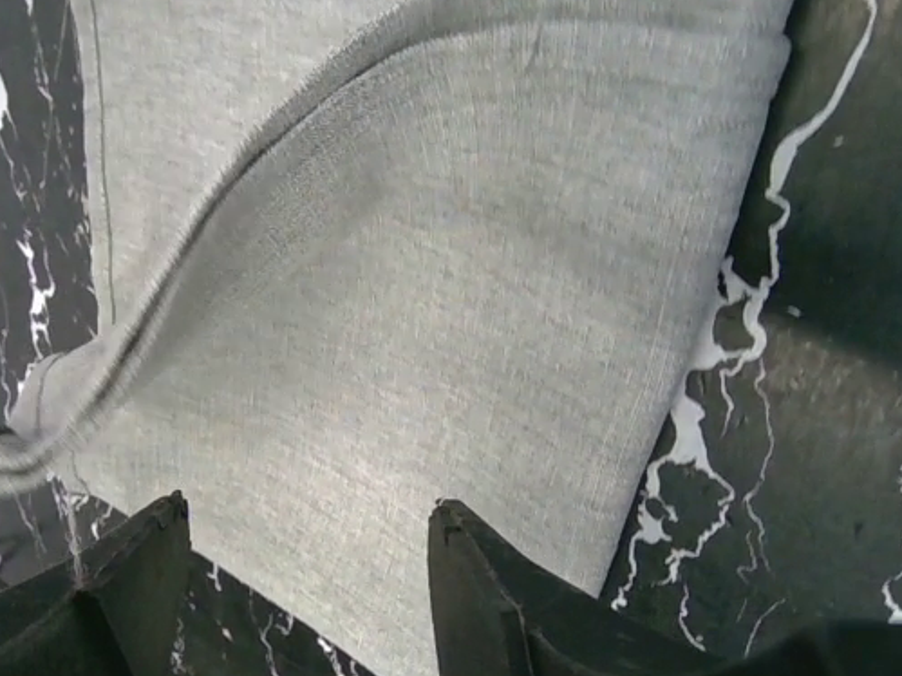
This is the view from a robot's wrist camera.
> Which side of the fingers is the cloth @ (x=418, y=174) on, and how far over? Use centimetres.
right by 3.2
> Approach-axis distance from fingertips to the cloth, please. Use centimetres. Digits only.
12.4
